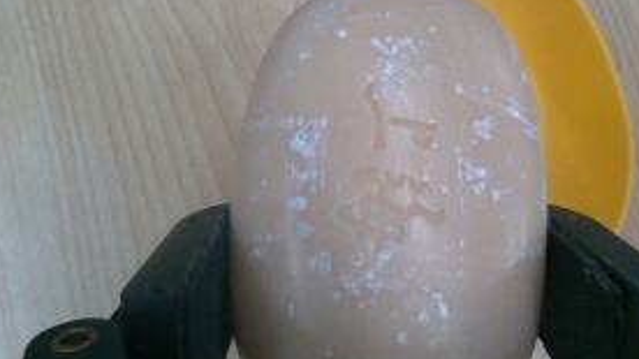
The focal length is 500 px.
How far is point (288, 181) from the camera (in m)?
0.075
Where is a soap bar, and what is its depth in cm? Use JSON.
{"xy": [387, 202], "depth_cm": 7.2}
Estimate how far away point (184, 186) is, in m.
0.193
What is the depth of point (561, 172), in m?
0.162
